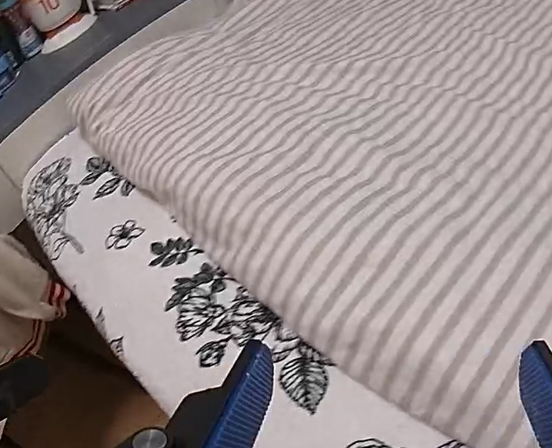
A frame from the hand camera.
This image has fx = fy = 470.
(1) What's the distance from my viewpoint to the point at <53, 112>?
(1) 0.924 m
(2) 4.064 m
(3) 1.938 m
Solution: (1)
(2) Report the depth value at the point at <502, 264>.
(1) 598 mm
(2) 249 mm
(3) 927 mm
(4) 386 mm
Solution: (4)
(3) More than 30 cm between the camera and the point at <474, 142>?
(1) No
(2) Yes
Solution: (2)
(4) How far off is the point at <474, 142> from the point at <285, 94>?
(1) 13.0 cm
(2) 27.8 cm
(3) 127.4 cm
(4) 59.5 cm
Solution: (2)
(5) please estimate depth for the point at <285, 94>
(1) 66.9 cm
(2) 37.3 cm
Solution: (1)
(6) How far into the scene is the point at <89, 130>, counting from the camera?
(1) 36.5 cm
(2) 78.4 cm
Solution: (2)
